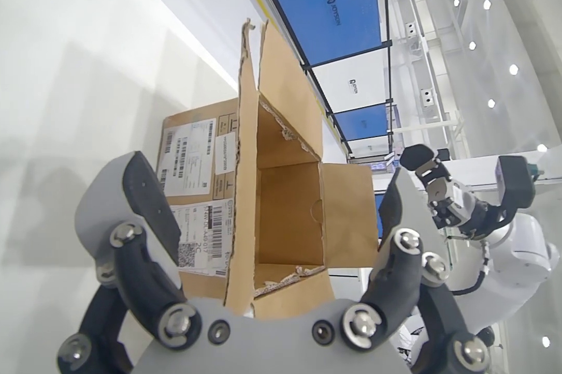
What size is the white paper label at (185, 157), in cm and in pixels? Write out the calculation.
True size ≈ 9.7 cm
Opposite edges: (183, 195), (188, 124)
Size in pixels = √((188 - 183)² + (195 - 124)²) = 71 px
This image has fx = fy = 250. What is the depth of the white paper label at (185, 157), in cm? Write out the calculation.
Depth = focal length × true size / size in pixels = 250 × 9.7 / 71 = 34.2 cm
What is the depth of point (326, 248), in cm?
48.5
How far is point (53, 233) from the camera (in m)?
0.227
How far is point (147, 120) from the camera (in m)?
0.342
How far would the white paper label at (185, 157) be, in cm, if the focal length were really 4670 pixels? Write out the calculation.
Depth = focal length × true size / size in pixels = 4670 × 9.7 / 71 = 638.0 cm
